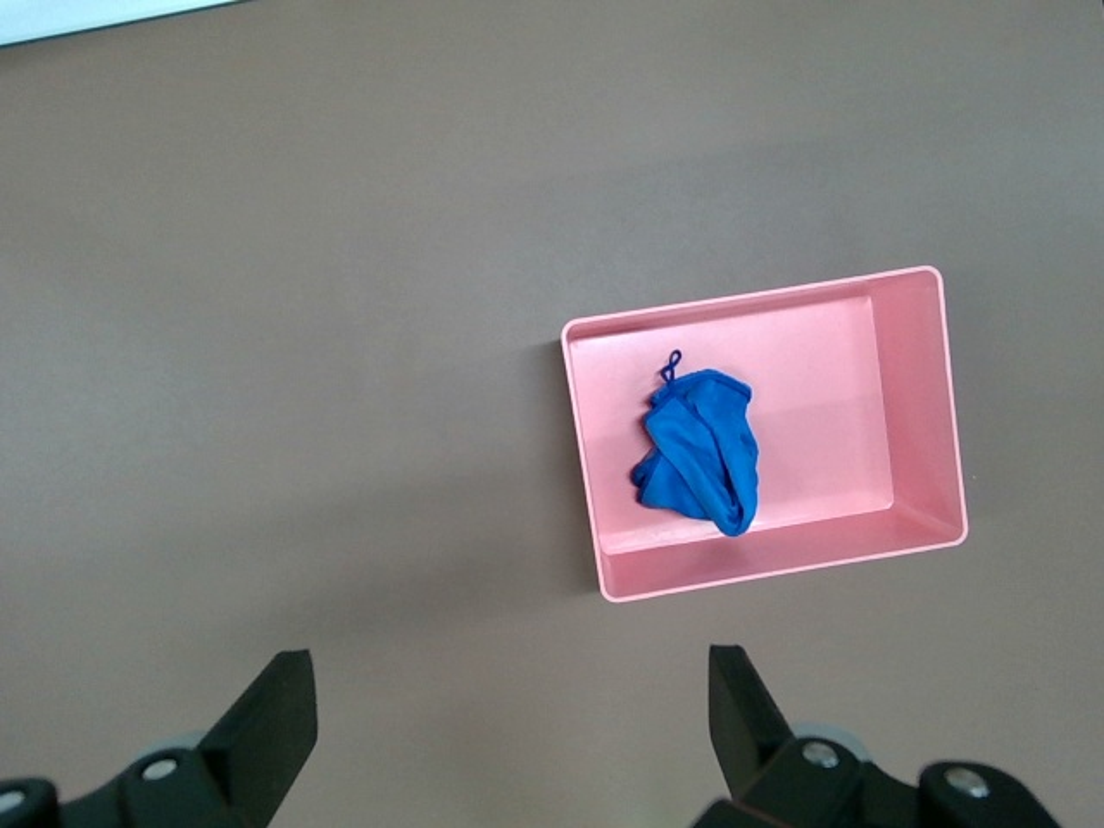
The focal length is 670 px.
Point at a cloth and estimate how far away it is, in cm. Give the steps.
Location: (697, 451)
Edge pixels: (681, 515), (731, 377)
Size in the image = √((731 − 681)² + (515 − 377)²) = 147 px
Actual size ≈ 13.8 cm
Depth = focal length × actual size / size in the image = 670 × 13.8 / 147 = 62.9 cm
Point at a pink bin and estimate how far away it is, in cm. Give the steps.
Location: (916, 416)
Edge pixels: (580, 463), (954, 406)
Size in the image = √((954 − 580)² + (463 − 406)²) = 378 px
Actual size ≈ 33.0 cm
Depth = focal length × actual size / size in the image = 670 × 33.0 / 378 = 58.5 cm
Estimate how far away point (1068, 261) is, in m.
0.645
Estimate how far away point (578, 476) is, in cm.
65.3
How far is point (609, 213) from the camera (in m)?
0.631
